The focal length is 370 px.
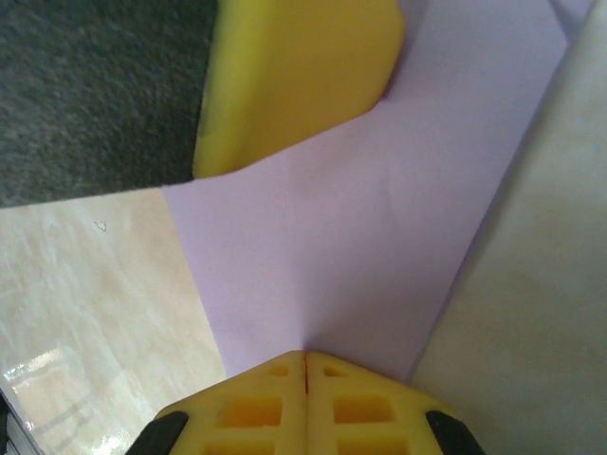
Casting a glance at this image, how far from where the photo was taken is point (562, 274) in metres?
0.06

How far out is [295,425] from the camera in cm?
6.0

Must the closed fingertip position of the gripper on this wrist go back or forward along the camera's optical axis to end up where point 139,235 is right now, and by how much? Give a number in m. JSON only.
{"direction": "forward", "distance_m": 0.032}

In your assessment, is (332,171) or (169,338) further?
(169,338)

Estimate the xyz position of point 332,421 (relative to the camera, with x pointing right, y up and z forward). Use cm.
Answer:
(0.5, -3.1, 6.1)

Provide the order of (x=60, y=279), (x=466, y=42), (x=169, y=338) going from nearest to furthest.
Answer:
(x=466, y=42), (x=169, y=338), (x=60, y=279)

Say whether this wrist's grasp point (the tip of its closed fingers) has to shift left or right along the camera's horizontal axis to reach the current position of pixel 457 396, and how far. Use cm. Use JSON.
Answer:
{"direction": "right", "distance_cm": 3.0}

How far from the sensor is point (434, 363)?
76mm

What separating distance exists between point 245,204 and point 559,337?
0.236 feet

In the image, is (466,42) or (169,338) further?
(169,338)

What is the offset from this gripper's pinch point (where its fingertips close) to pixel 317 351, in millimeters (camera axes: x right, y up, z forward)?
(3, 6, -2)

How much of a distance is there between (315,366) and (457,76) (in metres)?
0.06

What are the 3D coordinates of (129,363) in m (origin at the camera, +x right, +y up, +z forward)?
(-0.068, -0.052, 0.145)

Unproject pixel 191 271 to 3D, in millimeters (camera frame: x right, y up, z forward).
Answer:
(-34, -12, 113)

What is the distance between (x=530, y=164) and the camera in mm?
60

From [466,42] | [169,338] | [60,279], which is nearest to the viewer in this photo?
[466,42]

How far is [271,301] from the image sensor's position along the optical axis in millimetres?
98

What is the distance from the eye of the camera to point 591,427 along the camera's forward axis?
0.205 feet

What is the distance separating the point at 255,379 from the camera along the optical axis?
0.249 feet

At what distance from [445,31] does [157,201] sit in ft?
0.30

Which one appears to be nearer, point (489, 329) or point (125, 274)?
point (489, 329)

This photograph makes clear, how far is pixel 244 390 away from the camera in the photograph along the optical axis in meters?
0.07

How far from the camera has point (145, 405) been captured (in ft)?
0.47

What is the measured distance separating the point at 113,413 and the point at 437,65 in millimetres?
179

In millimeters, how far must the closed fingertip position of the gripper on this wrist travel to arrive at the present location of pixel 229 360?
29

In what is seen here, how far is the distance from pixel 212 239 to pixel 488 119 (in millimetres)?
74

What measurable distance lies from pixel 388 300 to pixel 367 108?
0.04 m
